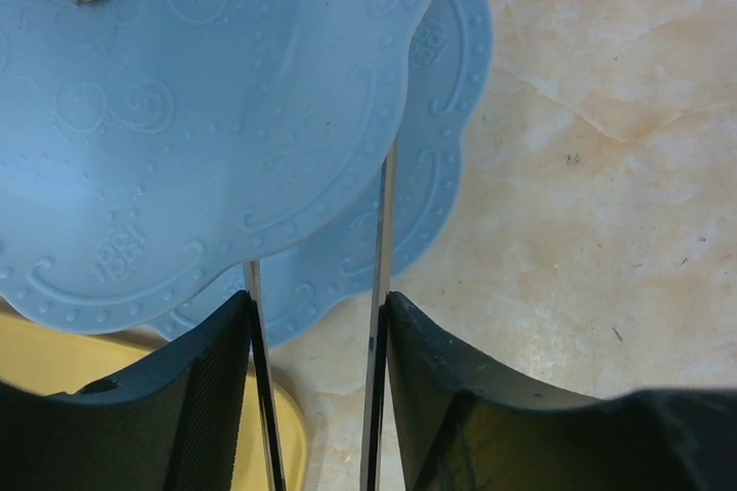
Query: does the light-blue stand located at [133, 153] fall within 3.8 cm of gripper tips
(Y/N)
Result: N.
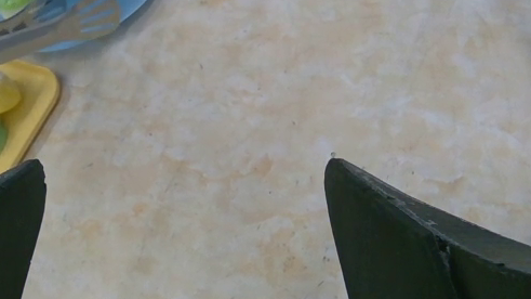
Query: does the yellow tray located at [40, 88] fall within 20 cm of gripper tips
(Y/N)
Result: N.
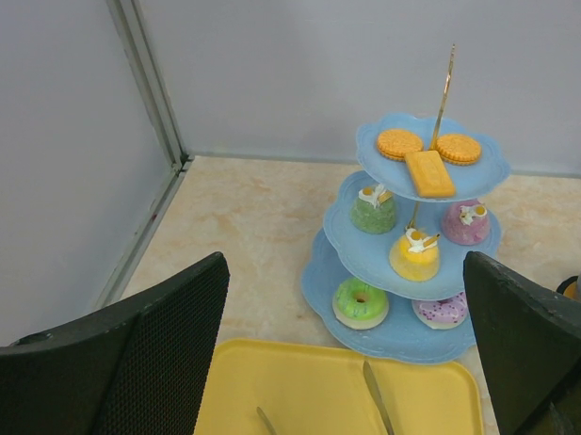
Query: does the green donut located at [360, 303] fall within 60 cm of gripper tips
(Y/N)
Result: Y.
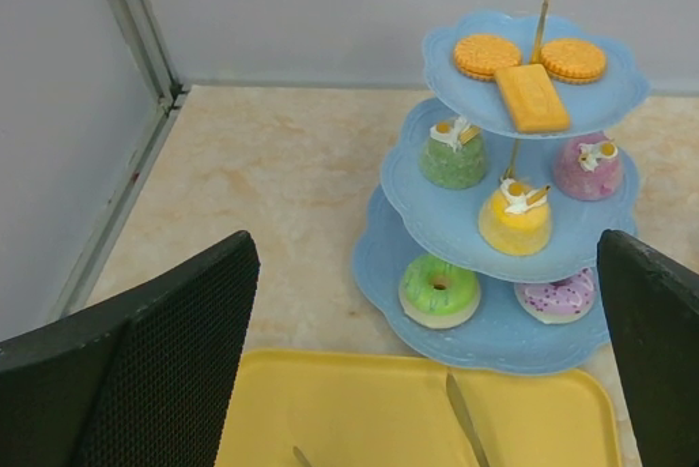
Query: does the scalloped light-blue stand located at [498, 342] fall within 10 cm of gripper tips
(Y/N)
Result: N.
